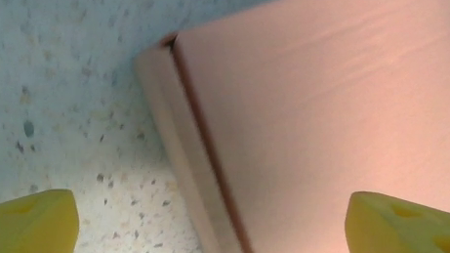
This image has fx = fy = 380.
[request] What two moves in the plane at right angles to the fingers would put the TCP in line with the box located at 369,80? Reply in plain English.
[reply] You'd go 5.4 centimeters to the right and 1.1 centimeters up.
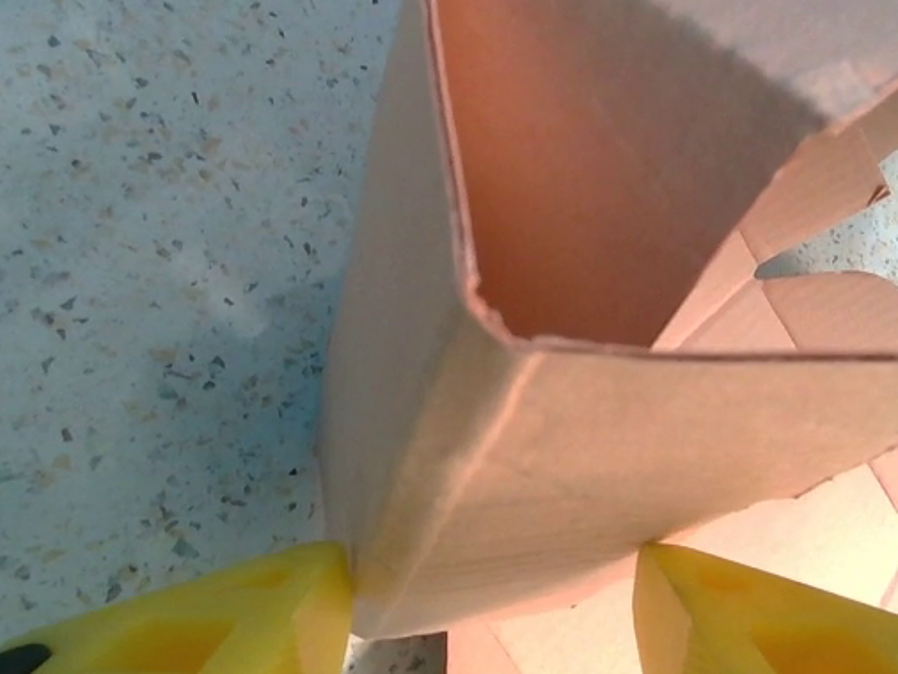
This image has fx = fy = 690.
[request] What two moves in the plane at right angles to the fingers would put the TCP in line with the paper box located at 627,82? Reply in plain English.
[reply] You'd go 1.1 centimeters to the right and 6.5 centimeters up.
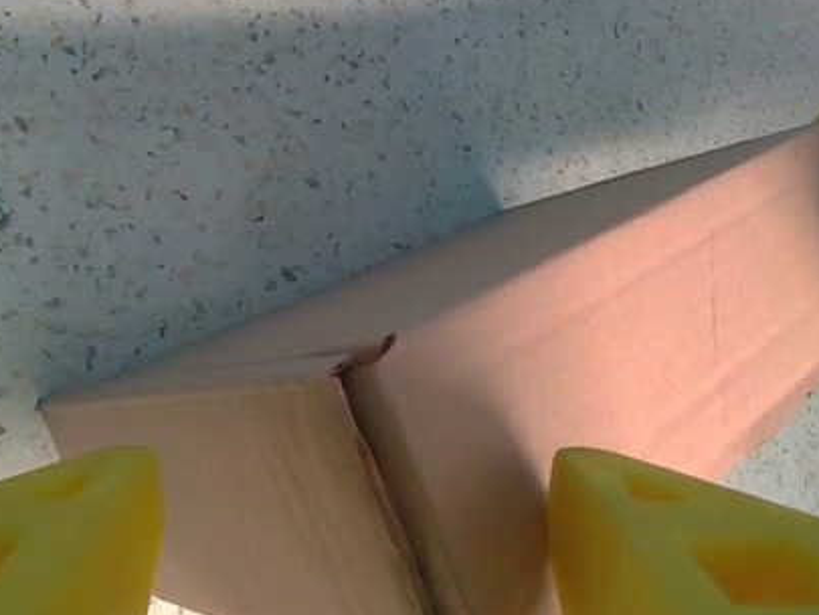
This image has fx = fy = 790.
[request] What two moves in the plane at right angles to the fingers would put the TCP in line with the paper box located at 356,444? Reply in plain English.
[reply] You'd go 0.0 centimeters to the right and 0.7 centimeters up.
